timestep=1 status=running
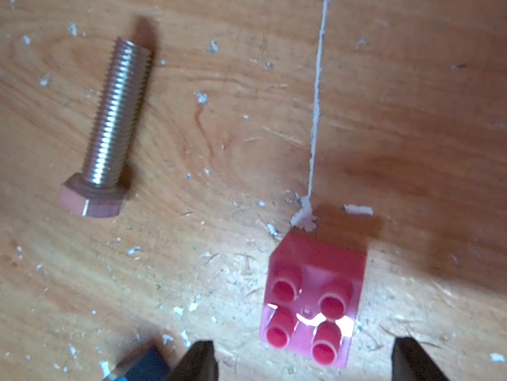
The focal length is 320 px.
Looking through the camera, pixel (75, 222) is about 17.4 centimetres away.
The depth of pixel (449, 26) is 9.0 centimetres.
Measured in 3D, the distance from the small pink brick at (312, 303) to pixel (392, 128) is 6.0 centimetres.
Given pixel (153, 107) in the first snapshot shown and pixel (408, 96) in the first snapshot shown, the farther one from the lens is pixel (153, 107) in the first snapshot shown.
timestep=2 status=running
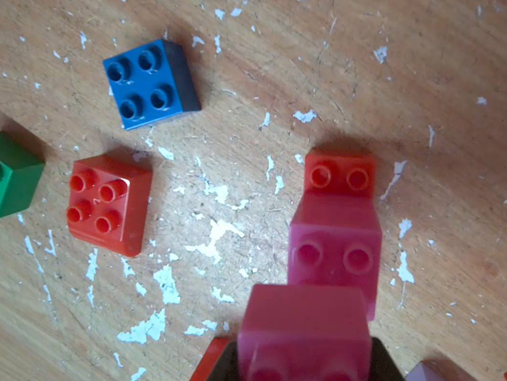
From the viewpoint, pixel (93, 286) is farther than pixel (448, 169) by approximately 7.6 centimetres.
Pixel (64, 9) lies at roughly 18.1 centimetres from the camera.
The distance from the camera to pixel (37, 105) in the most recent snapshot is 20.0 centimetres.
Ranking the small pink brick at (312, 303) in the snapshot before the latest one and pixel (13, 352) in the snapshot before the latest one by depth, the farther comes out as pixel (13, 352) in the snapshot before the latest one.
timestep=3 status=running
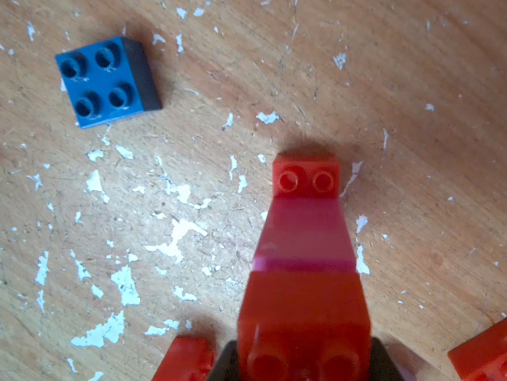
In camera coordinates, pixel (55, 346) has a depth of 22.1 centimetres.
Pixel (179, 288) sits 19.8 centimetres from the camera.
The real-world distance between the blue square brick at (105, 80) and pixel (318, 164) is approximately 10.1 centimetres.
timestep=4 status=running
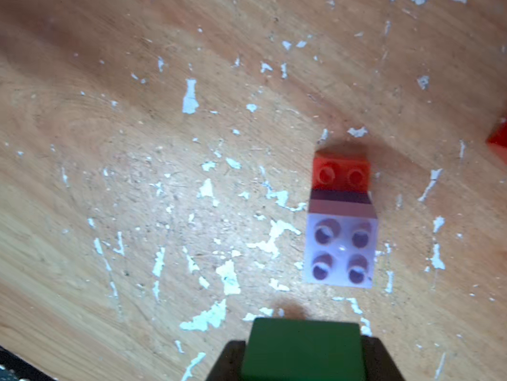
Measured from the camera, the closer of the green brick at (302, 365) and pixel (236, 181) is the green brick at (302, 365).
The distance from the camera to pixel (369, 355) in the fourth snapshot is 7.8 centimetres.
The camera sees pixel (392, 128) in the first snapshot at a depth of 10.3 centimetres.
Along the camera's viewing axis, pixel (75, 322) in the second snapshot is 23.0 centimetres out.
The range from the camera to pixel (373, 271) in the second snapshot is 10.7 centimetres.
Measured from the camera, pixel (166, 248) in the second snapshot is 19.8 centimetres away.
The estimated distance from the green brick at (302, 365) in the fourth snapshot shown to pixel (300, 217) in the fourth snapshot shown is 13.2 centimetres.
